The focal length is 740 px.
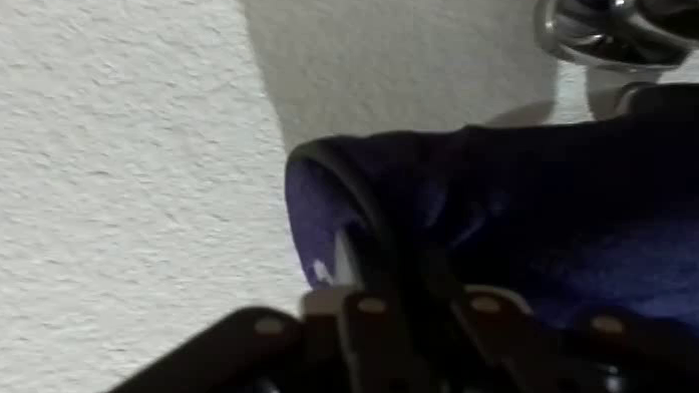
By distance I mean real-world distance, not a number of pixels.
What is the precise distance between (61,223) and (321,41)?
17.1 cm

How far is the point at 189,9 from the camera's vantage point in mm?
381

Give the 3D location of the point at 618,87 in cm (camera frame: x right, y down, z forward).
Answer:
(16.0, -6.5, 46.8)

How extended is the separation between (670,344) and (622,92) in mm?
366

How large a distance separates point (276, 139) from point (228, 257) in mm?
68

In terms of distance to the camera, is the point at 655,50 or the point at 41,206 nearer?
the point at 41,206

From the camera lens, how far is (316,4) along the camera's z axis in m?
0.409

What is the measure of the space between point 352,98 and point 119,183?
137 mm

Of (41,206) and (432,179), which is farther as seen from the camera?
(41,206)

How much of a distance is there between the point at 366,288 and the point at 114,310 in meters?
0.266

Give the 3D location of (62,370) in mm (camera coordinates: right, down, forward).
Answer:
(-148, 90, 363)

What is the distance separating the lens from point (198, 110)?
1.246 feet

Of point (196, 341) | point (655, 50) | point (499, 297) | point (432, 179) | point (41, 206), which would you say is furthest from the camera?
point (655, 50)

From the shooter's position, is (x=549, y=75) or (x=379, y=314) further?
(x=549, y=75)

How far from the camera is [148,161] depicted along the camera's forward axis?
37.1 cm

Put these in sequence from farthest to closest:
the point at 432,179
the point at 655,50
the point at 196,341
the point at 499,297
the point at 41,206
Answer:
the point at 655,50, the point at 41,206, the point at 432,179, the point at 499,297, the point at 196,341

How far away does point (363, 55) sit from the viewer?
0.419 m

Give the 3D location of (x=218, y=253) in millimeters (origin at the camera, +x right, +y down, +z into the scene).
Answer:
(-69, 30, 381)

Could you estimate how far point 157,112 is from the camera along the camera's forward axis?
0.372 meters

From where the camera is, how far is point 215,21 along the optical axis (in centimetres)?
38.6

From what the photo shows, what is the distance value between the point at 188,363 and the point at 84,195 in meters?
0.277

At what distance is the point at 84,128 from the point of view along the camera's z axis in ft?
1.183

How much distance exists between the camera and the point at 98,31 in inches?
14.29
